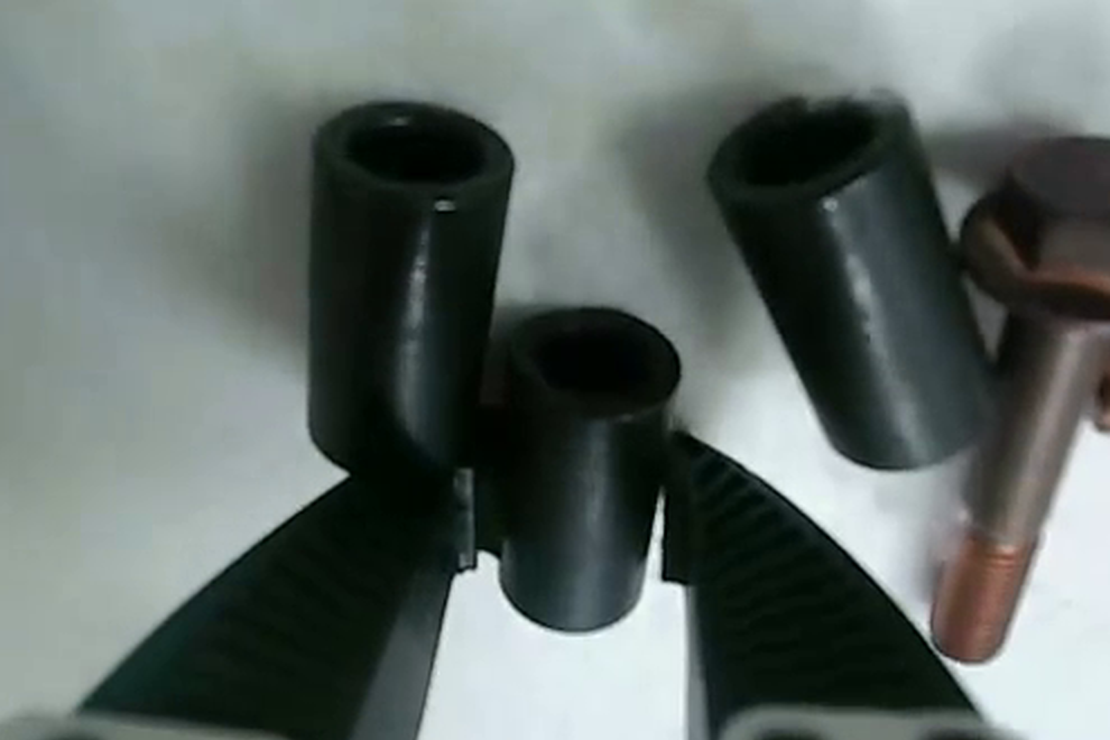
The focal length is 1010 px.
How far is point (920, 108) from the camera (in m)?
0.10
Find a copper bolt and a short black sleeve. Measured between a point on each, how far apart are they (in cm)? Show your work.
Copper bolt: pixel (1052, 353), depth ≈ 10.0 cm
Short black sleeve: pixel (590, 467), depth ≈ 10.6 cm
Offset across the image ≈ 4.7 cm
Depth offset = 10.6 - 10.0 = 0.6 cm
Distance = √(offset across the image² + depth offset²) = √(4.7² + 0.6²) = 4.7 cm
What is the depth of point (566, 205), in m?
0.10
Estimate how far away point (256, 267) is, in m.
0.11
